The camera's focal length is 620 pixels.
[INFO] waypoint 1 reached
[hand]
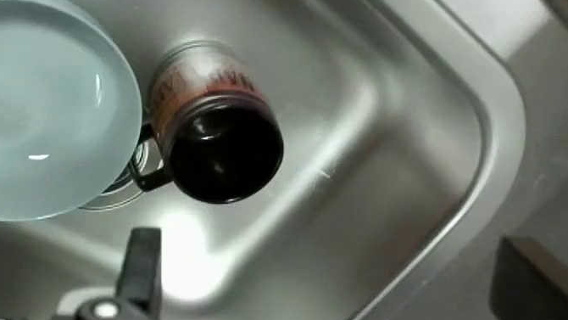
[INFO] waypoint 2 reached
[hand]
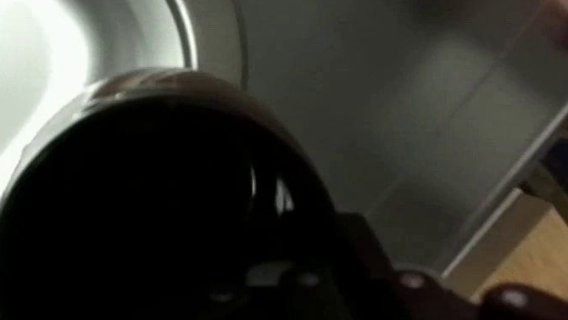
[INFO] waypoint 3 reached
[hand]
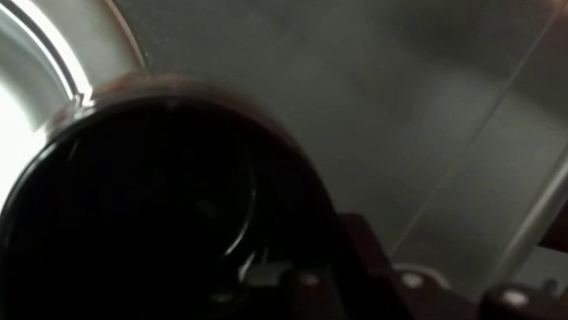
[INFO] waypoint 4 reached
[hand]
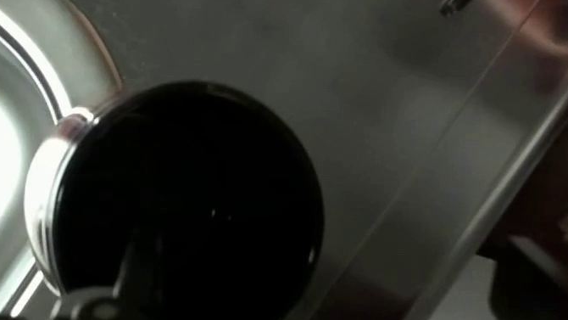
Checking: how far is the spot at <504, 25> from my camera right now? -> 12.6 inches
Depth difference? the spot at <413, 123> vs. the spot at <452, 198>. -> 1.9 inches
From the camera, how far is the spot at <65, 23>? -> 10.4 inches
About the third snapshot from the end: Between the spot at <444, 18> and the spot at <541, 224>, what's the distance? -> 5.5 inches
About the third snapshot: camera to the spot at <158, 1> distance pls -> 14.4 inches
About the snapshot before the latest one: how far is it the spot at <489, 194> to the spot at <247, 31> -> 6.8 inches
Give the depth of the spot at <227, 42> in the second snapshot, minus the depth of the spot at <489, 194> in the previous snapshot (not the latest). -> 2.7 inches
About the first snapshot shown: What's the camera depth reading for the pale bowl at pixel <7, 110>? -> 19.0 inches
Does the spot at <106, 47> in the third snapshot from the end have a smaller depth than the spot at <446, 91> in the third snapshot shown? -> nope
